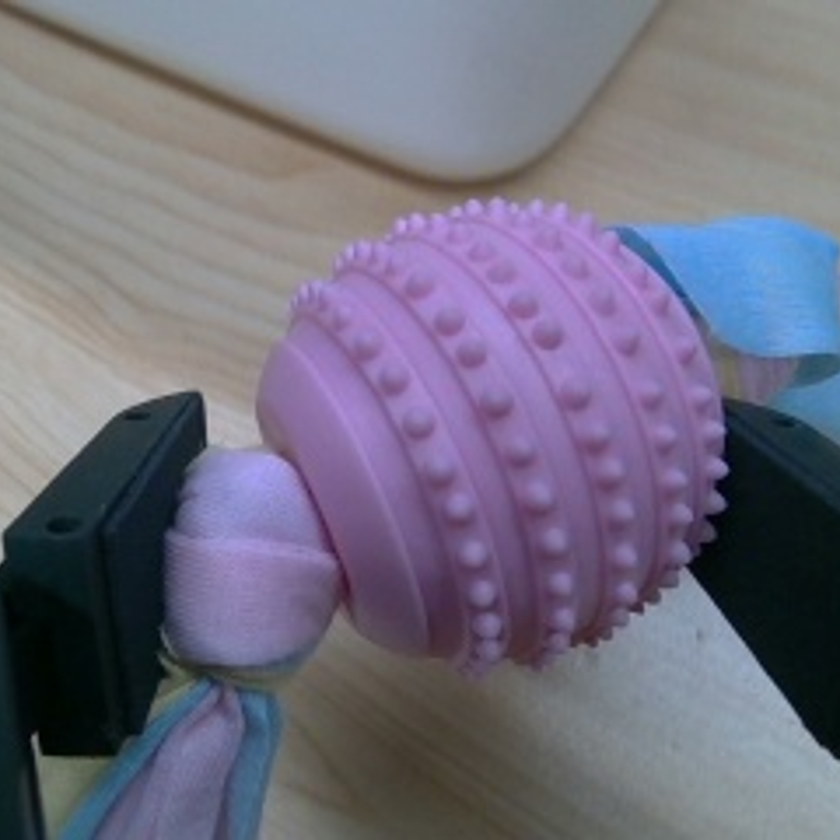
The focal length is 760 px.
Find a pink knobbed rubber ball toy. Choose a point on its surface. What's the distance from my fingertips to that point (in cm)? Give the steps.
Where the fingertips would meet: at (447, 464), depth ~ 11.2 cm
Pink knobbed rubber ball toy: at (495, 411), depth ~ 7.0 cm
Ahead = object depth - fingertip depth = 7.0 - 11.2 = -4.2 cm
Right of the fingertips ~ 0.1 cm
Down from the fingertips ~ -0.7 cm
Straight-line distance = sqrt(ahead**2 + right**2 + down**2) = sqrt((-4.2)**2 + 0.1**2 + (-0.7)**2) = 4.3 cm
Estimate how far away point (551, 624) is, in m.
0.077
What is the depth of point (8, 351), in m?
0.188
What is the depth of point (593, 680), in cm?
14.8
